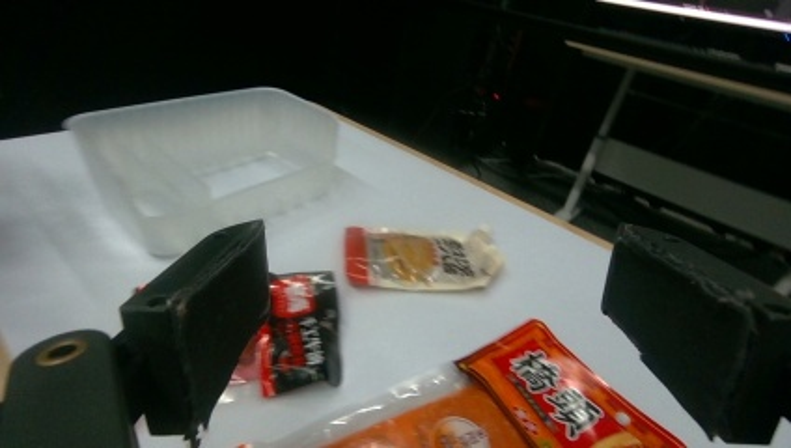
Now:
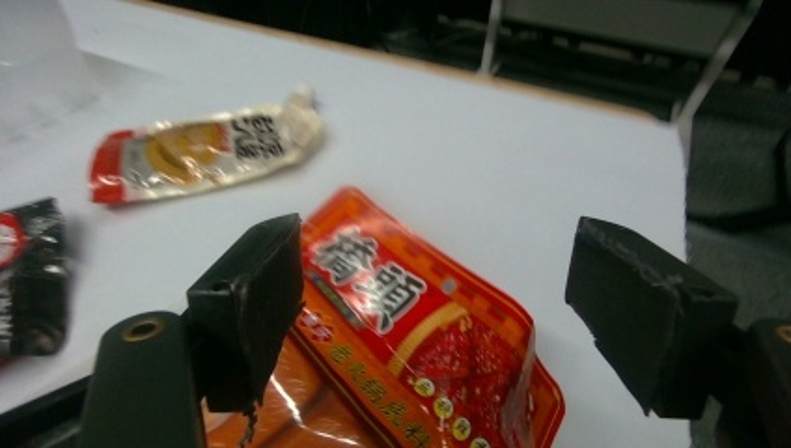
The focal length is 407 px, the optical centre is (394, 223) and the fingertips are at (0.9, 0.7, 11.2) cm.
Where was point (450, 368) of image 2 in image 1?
out of view
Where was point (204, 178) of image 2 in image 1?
[420, 281]
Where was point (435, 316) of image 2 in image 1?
[612, 438]
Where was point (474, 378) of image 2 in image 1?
out of view
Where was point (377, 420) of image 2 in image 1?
out of view
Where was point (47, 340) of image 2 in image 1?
[334, 376]
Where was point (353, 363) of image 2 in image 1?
out of view
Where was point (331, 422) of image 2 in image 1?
out of view
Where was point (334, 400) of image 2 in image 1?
out of view
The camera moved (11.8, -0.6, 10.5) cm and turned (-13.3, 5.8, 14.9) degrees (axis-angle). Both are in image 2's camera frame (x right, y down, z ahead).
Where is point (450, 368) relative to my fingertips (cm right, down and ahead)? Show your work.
Match in image 1: out of view, so can't triangulate
Estimated depth ≈ 17.3 cm
Right of the camera = (x − centre x) × depth / focal length = (450 − 394) × 17.3 / 407 = 2.4 cm
Down from the camera = (y − centre y) × depth / focal length = (368 − 223) × 17.3 / 407 = 6.2 cm
Offset = (right, down, depth) − fingertips = (2.4, 6.2, 17.3) − (0.9, 0.7, 11.2) = (1.5, 5.5, 6.1) cm
Between the fingers? no
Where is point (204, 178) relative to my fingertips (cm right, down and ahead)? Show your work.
Match in image 1: (420, 281)
Lens distortion: small
Corrected for the turn = (420, 281) rotated by (13.3, -5.8, -14.9) degrees = (381, 184)
Disparity in x = 381 − 204 = 177 px
Pixels from centre = 381 − 394 = -13 px
Depth = (focal length × move right − pixels from centre × move ahead) / disparity = (407 × 11.8 − (-13) × 10.5) / 177 = (4802.6 − (-136.5)) / 177 = 4939.1 / 177 = 27.9 cm
Right of the camera = (x − centre x) × depth / focal length = (204 − 394) × 27.9 / 407 = -13.0 cm
Down from the camera = (y − centre y) × depth / focal length = (178 − 223) × 27.9 / 407 = -3.1 cm
Offset = (right, down, depth) − fingertips = (-13.0, -3.1, 27.9) − (0.9, 0.7, 11.2) = (-13.9, -3.8, 16.7) cm
Between the fingers? no
